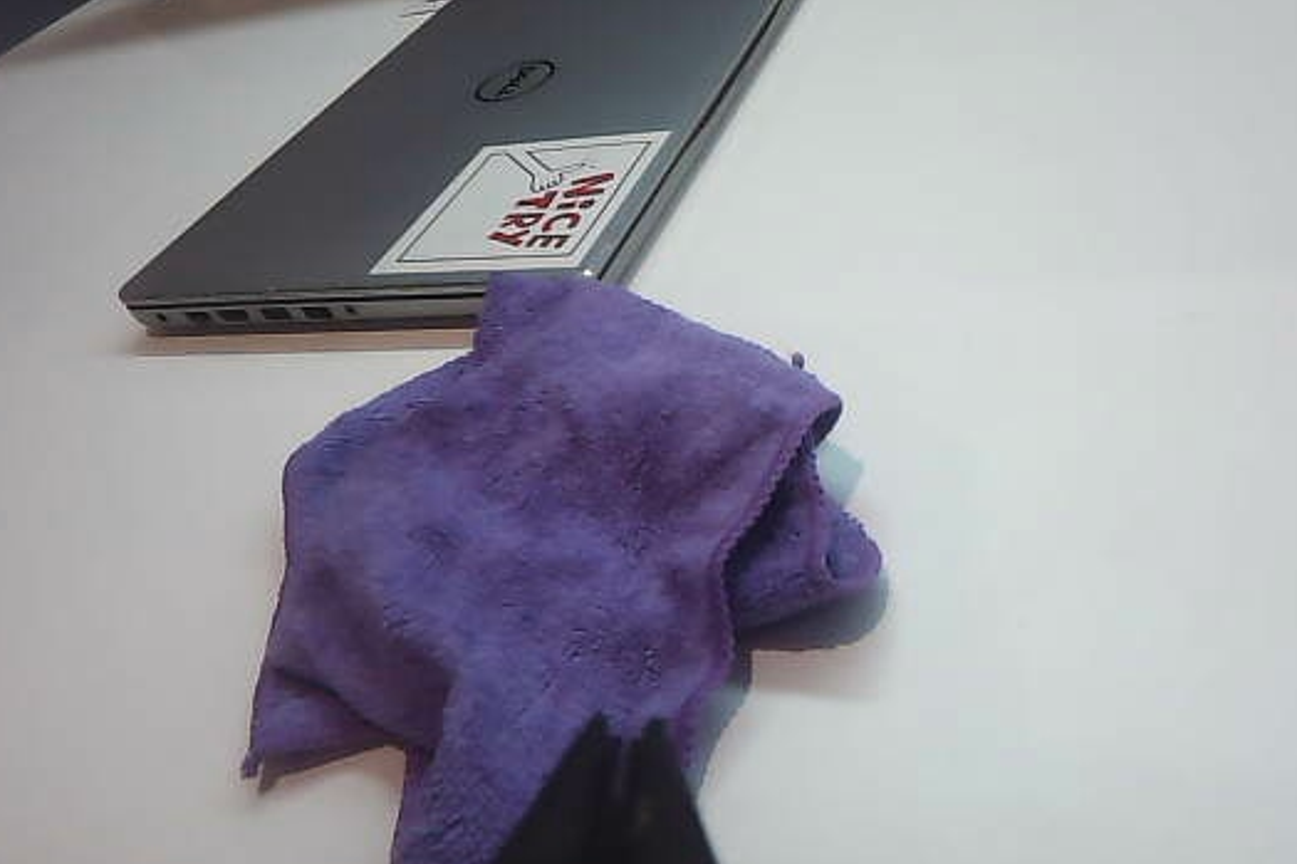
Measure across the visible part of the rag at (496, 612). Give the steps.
Real size ≈ 14.8 cm
Opposite edges: (321, 764), (788, 362)
Size in the image = √((788 - 321)² + (764 - 362)²) = 616 px
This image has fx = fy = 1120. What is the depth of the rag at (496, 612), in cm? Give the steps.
Distance from the camera = focal length × real size / size in the image = 1120 × 14.8 / 616 = 26.9 cm
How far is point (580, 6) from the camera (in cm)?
60.4
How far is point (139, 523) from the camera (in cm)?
36.8
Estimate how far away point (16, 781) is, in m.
0.29
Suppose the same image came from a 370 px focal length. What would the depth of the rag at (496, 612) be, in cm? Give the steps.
Distance from the camera = focal length × real size / size in the image = 370 × 14.8 / 616 = 8.9 cm
